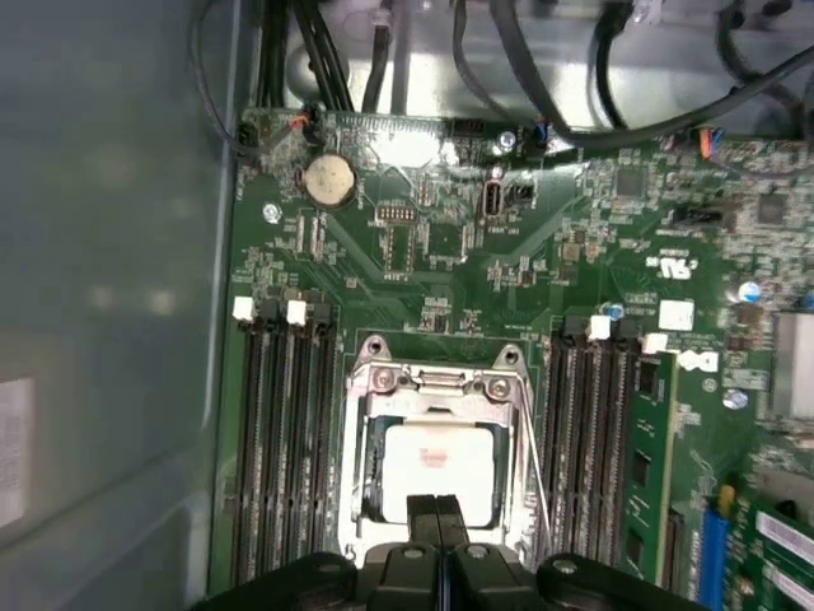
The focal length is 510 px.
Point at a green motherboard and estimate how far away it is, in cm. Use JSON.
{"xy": [453, 241], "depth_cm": 20.7}
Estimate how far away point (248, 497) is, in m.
0.21
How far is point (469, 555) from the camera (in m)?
0.11
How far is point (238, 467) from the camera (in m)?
0.20
